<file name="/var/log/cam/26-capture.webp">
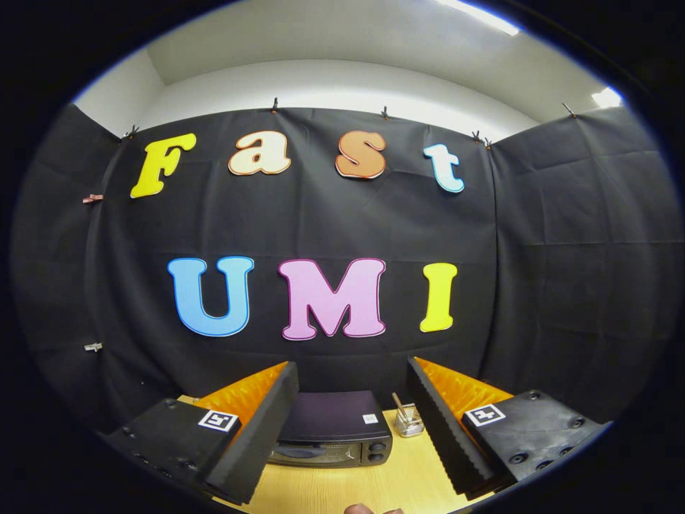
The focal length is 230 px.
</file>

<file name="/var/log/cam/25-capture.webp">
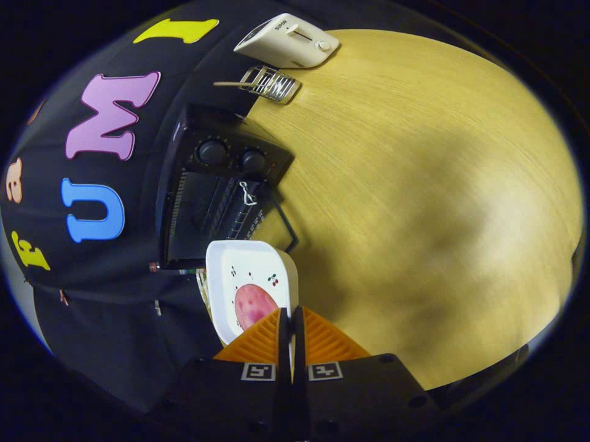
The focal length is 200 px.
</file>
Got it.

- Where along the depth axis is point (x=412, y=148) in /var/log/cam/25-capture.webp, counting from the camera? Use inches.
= 7.6
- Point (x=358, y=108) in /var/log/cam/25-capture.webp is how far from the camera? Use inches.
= 9.5
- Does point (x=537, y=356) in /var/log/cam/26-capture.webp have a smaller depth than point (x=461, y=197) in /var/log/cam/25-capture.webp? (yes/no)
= no
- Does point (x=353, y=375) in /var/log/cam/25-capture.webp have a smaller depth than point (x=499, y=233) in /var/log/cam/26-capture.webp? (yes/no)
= yes
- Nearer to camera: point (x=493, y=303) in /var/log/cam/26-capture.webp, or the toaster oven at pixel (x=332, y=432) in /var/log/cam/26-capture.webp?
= toaster oven at pixel (x=332, y=432) in /var/log/cam/26-capture.webp
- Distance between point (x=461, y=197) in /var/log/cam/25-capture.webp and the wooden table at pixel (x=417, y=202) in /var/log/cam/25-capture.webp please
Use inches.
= 2.1
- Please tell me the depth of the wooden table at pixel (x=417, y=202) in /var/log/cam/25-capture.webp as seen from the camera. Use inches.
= 7.6
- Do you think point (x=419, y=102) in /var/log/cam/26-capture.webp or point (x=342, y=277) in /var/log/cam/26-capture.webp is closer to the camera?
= point (x=342, y=277) in /var/log/cam/26-capture.webp
